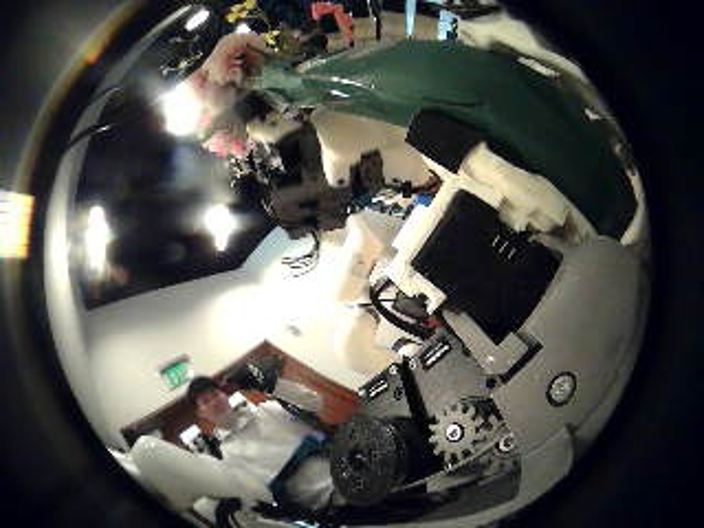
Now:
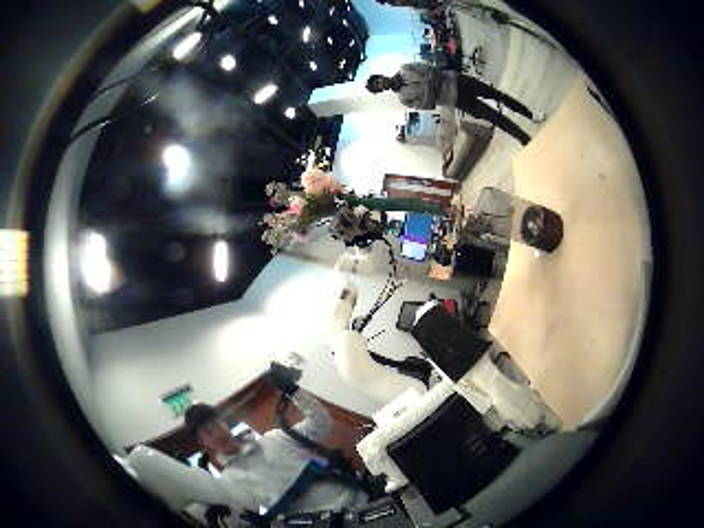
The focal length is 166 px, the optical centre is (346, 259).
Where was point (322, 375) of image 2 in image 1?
[318, 346]
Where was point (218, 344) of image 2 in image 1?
[218, 313]
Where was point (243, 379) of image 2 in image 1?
[241, 348]
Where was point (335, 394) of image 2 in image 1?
[330, 366]
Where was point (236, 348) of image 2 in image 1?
[235, 317]
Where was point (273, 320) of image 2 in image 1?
[273, 289]
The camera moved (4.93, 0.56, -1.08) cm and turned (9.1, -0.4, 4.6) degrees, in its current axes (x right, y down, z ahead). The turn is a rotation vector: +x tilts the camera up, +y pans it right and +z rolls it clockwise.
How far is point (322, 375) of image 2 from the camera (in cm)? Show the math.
Same point in image 1: (318, 346)
Lens distortion: too large to triangulate
Depth ≈ 153.7 cm
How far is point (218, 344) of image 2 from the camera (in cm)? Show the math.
Same point in image 1: (218, 313)
Lens distortion: too large to triangulate
Depth ≈ 150.9 cm
